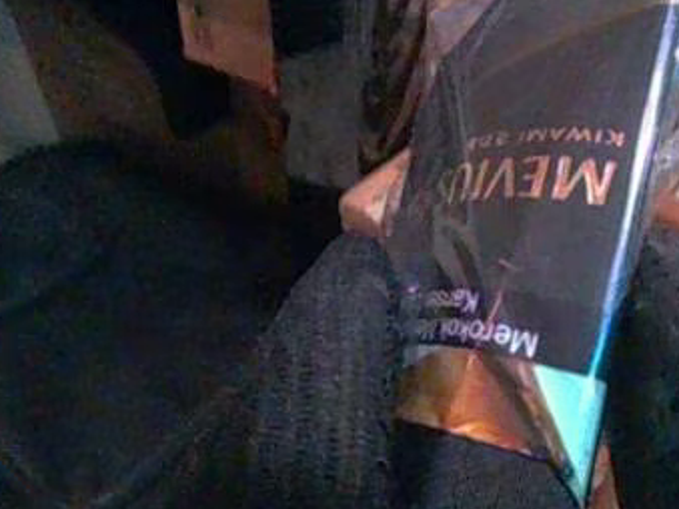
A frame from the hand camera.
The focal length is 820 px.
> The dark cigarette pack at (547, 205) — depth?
0.090 m.
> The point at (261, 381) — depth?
0.073 m.
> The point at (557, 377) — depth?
0.082 m.
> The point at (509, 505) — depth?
0.082 m.
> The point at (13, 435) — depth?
0.659 m.
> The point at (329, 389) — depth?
0.069 m.
